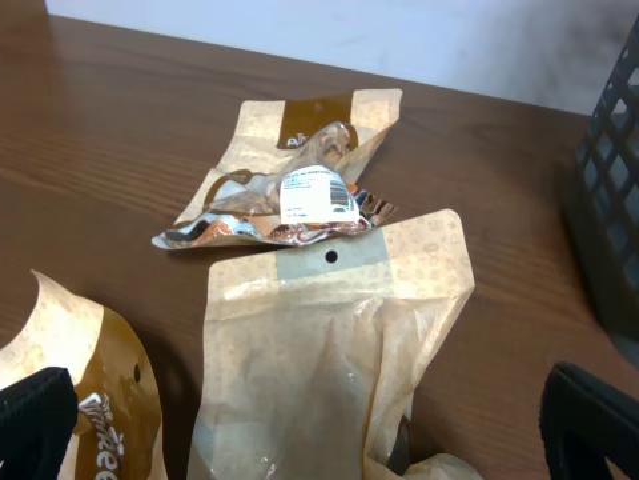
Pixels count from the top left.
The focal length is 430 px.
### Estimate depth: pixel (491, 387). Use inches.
9.8

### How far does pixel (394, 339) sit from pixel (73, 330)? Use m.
0.152

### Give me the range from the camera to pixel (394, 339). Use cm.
20.3

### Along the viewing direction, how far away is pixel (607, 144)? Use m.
0.318

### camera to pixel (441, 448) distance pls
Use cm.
22.0

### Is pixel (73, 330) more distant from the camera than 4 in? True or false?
True.

